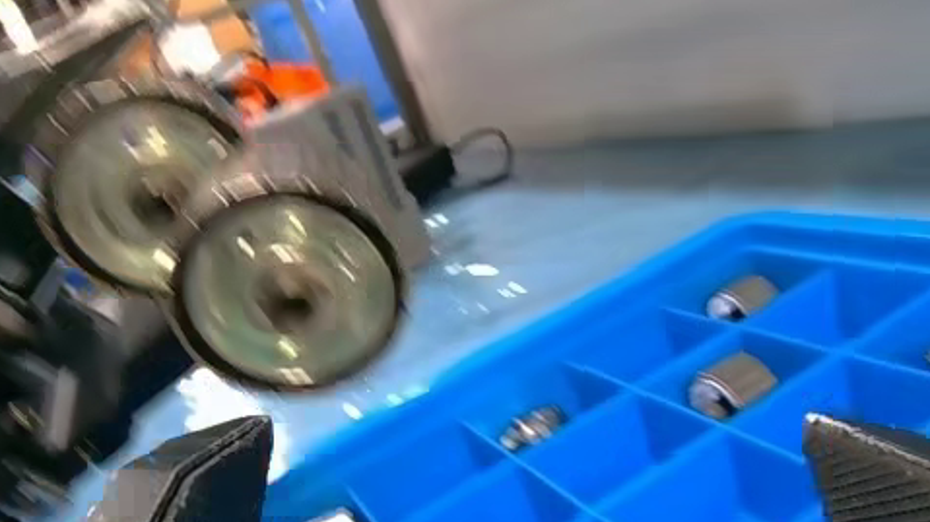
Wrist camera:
The camera depth at the held roller is 5 inches.
